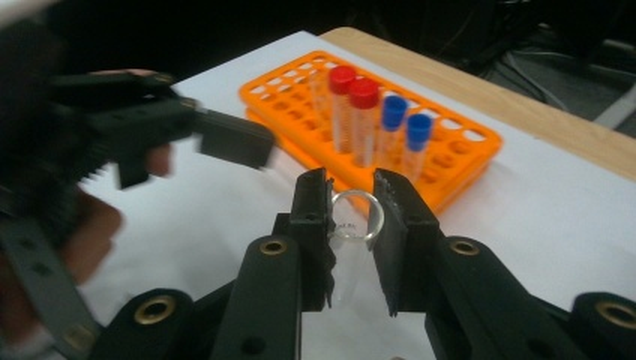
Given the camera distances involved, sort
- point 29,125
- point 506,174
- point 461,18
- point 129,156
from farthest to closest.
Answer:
point 461,18, point 506,174, point 129,156, point 29,125

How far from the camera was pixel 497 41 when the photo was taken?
5.031 feet

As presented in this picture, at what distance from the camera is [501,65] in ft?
5.21

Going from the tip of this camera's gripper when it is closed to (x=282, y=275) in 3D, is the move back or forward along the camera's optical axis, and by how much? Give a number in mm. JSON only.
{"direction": "back", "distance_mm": 50}

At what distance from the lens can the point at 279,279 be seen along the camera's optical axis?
6.1cm

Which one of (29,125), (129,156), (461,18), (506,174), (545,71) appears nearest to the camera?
(29,125)

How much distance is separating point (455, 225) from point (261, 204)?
0.17 metres

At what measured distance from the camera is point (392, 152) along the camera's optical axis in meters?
0.23

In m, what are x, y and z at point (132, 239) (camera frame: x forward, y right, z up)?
(0.286, -0.163, -0.052)

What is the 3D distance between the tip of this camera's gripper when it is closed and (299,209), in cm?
3.3

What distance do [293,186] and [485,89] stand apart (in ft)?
1.00

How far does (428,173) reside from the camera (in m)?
0.25

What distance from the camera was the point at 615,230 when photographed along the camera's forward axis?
25.8 cm

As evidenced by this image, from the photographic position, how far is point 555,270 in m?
0.24

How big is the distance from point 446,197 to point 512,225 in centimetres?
7.6

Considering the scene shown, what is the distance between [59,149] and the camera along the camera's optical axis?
11.3 cm

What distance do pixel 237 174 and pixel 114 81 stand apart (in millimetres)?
179

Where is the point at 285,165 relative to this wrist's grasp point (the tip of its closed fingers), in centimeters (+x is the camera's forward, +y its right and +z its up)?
(22.3, -4.1, 2.4)

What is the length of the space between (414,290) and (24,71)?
131 mm

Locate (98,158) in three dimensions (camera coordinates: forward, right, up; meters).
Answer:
(0.131, -0.088, 0.009)

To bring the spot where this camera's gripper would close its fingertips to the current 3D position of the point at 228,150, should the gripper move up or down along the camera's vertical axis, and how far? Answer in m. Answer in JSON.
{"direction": "up", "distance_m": 0.024}

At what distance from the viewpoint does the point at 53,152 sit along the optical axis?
0.365 ft

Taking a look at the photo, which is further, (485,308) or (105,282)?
(105,282)

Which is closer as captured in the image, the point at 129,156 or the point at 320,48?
the point at 129,156

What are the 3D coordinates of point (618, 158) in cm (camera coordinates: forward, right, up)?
(33.4, 31.2, 2.3)

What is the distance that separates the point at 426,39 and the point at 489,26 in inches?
10.48

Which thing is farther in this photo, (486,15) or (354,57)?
(486,15)
